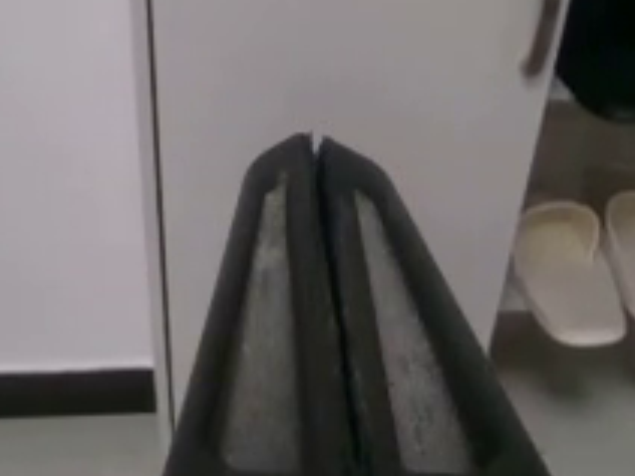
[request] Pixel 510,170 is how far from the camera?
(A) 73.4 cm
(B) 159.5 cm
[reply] A
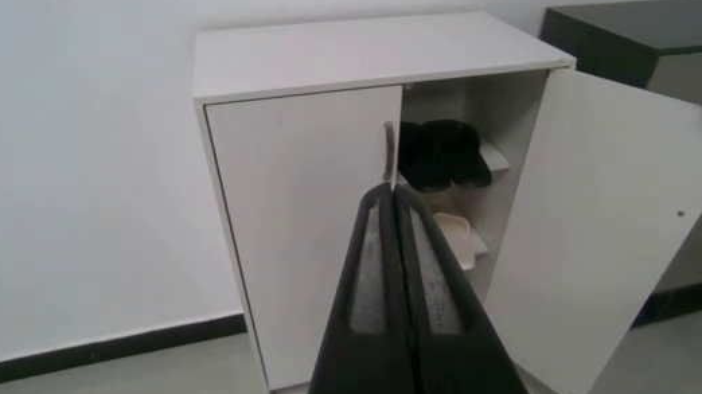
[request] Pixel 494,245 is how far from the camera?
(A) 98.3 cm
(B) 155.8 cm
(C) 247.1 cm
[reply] A
